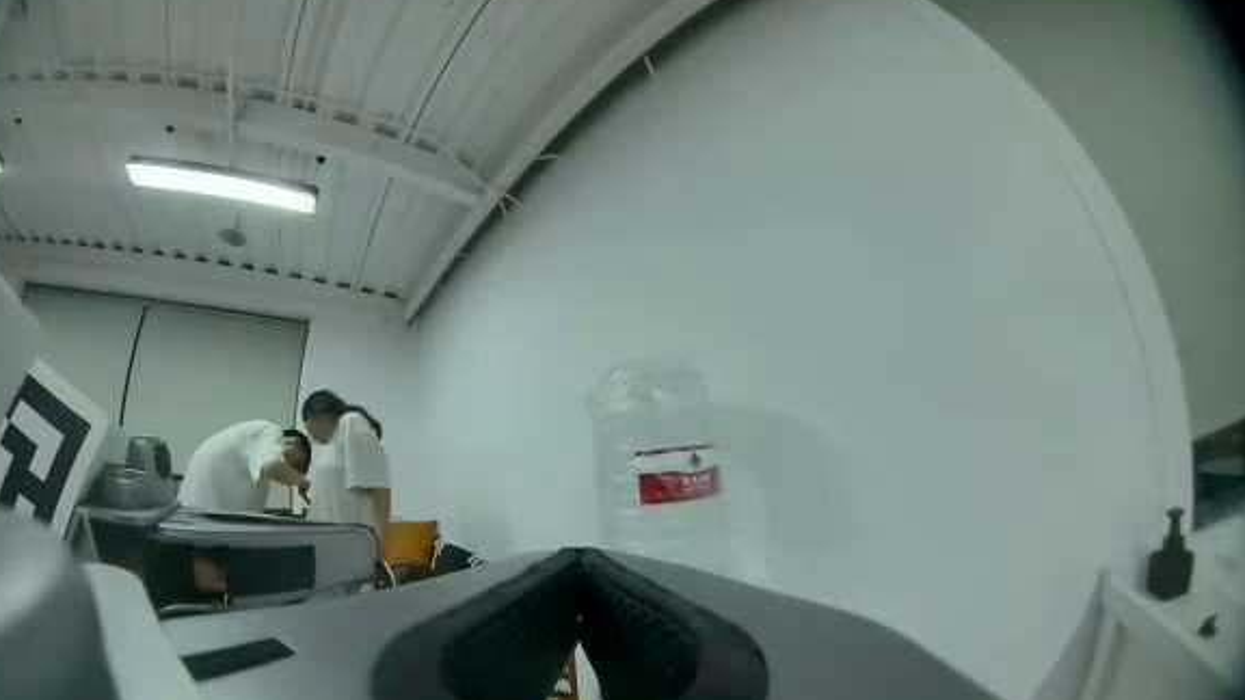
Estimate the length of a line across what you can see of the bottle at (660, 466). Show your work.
True size ~ 24.7 cm
Endpoints: (595, 473), (718, 460)
Size in pixels = sqrt((718 - 595)**2 + (473 - 460)**2) = 124 px
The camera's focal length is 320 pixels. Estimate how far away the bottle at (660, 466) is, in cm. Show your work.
Distance = focal length * true size / size in pixels = 320 * 24.7 / 124 = 63.7 cm
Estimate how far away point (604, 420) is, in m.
0.674
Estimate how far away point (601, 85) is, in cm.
113.9
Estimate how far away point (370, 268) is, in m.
2.520
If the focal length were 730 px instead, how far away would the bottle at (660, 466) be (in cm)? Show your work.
Distance = focal length * true size / size in pixels = 730 * 24.7 / 124 = 145.4 cm
